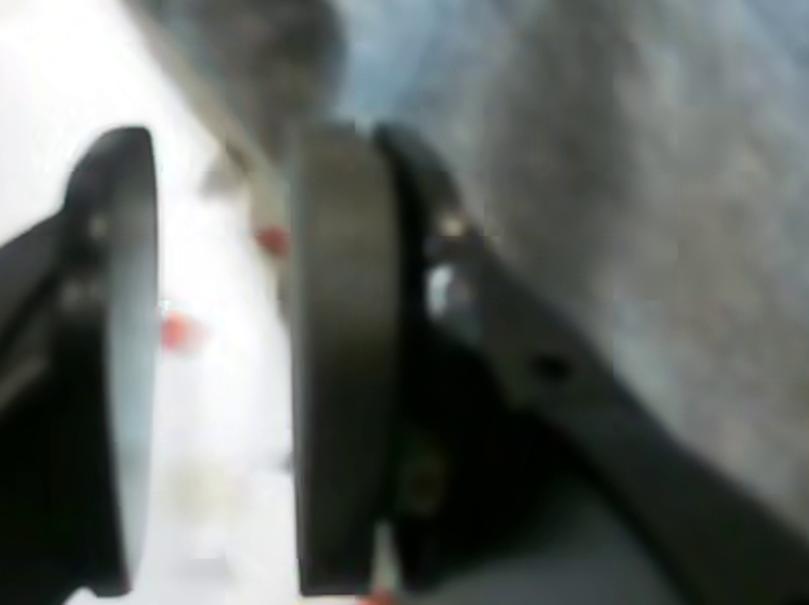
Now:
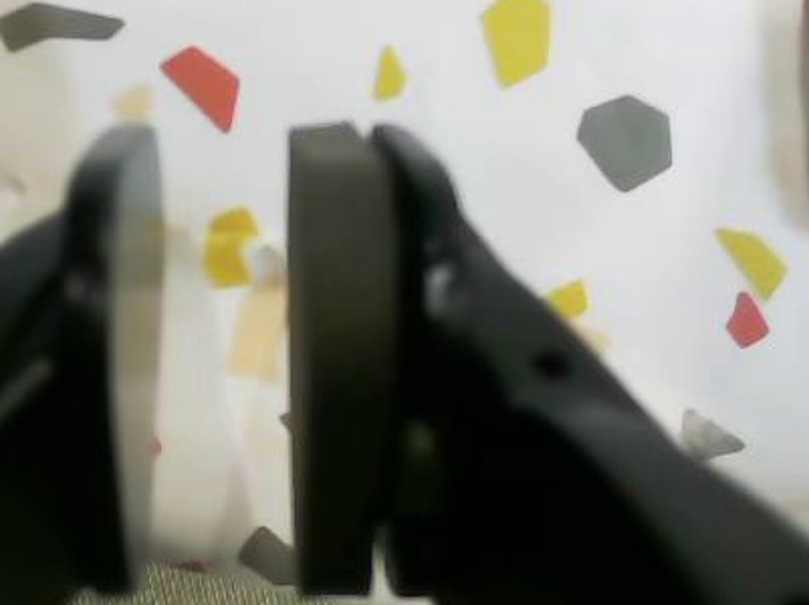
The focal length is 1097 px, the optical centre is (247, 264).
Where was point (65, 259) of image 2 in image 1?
on the gripper
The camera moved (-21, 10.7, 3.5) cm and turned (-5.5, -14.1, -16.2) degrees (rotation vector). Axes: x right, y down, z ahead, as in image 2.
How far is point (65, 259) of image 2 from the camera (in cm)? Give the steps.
Same point in image 1: it moves with the camera, so can't triangulate
Depth ≈ 9.9 cm
